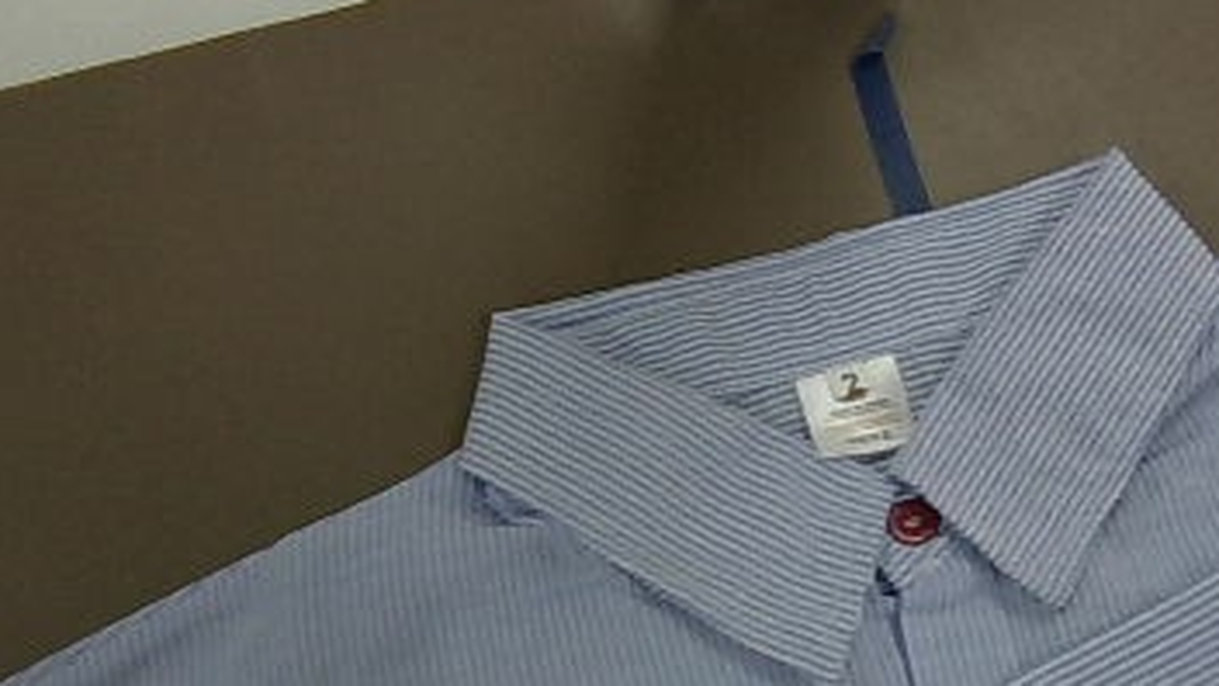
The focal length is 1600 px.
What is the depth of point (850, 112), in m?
0.43
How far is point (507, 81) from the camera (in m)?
0.43
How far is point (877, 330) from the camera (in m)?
0.40
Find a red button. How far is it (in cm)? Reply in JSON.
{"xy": [915, 521], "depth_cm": 38.5}
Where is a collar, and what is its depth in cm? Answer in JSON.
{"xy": [1075, 292], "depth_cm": 39.7}
